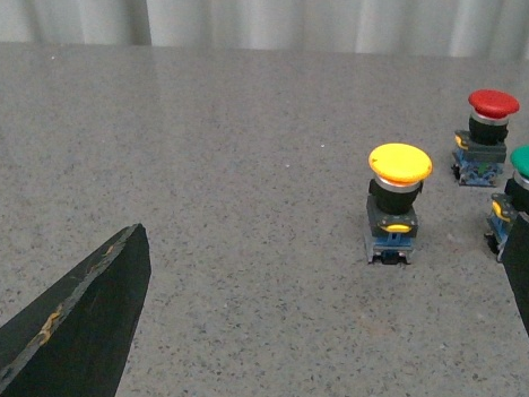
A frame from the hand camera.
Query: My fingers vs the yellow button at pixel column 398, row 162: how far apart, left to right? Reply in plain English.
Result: Taken left-right from the claw, the yellow button at pixel column 398, row 162 is located 6.5 centimeters to the right.
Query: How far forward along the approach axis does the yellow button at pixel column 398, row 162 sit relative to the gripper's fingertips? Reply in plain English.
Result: Looking down the gripper's axis, the fingertips are behind the yellow button at pixel column 398, row 162 by 15.5 centimeters.
